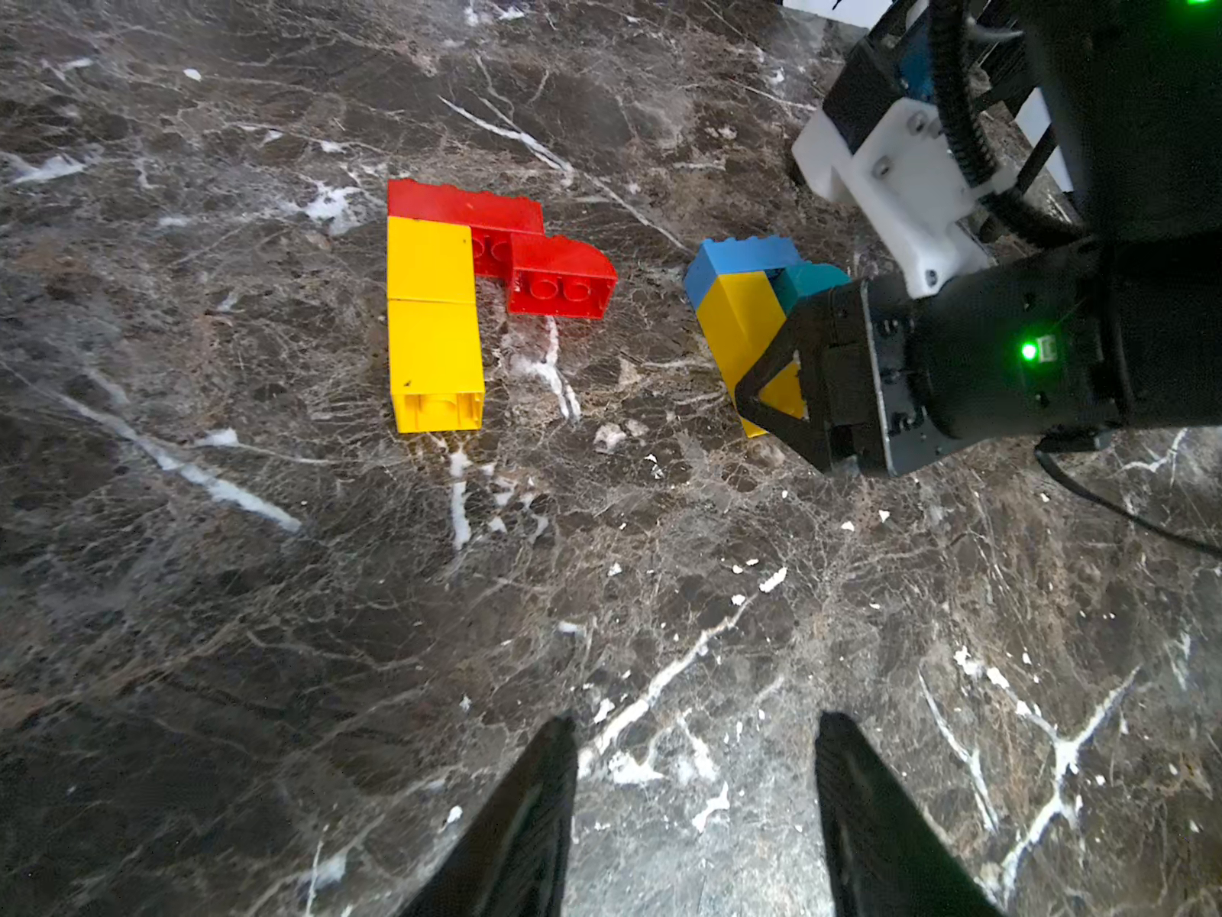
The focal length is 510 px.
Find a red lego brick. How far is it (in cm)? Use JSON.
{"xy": [561, 281], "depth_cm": 24.4}
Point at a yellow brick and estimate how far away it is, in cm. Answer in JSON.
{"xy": [429, 250], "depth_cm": 21.1}
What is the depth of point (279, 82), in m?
0.249
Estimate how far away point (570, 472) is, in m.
0.231
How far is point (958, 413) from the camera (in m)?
0.179
